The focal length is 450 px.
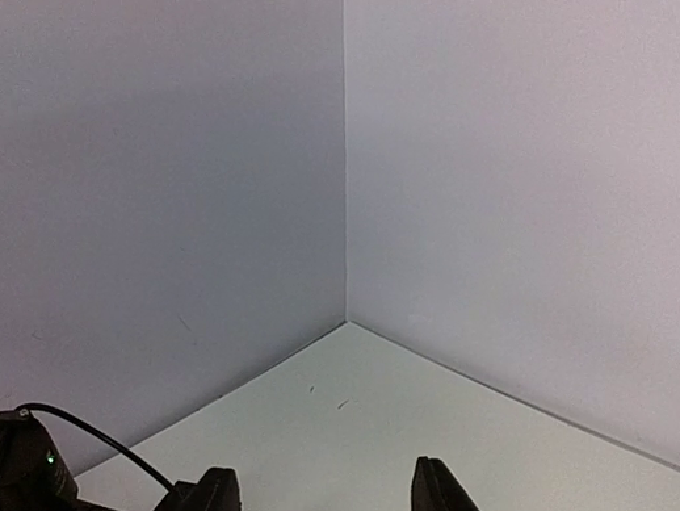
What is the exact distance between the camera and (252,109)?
62.3 cm

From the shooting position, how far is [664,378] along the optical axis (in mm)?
523

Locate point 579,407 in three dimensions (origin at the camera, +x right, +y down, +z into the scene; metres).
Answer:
(0.390, 0.245, 0.635)

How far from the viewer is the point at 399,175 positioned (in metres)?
0.738

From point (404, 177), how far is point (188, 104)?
365 millimetres

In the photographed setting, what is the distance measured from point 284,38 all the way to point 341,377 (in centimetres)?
55.8

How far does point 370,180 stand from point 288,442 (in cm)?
45.3

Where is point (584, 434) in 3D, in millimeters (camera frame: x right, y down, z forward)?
(386, 278, 601)

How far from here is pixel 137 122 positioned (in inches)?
19.58

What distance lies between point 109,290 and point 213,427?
265mm

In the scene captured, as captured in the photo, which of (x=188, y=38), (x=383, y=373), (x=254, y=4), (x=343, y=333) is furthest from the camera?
(x=343, y=333)

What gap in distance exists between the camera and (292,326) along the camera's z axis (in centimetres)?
81.8

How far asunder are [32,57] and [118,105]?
124mm

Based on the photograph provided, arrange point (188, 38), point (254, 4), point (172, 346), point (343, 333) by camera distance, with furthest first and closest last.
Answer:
1. point (343, 333)
2. point (172, 346)
3. point (254, 4)
4. point (188, 38)

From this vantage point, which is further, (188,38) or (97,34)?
(188,38)

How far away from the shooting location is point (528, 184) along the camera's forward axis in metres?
0.594

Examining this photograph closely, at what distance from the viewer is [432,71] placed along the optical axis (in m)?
0.631

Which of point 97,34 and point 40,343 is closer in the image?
point 97,34

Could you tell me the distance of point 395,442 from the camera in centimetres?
62.0

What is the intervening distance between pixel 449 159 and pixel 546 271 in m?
0.222

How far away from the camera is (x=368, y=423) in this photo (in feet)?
2.144

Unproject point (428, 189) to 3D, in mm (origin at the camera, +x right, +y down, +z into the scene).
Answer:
(142, -105, 709)
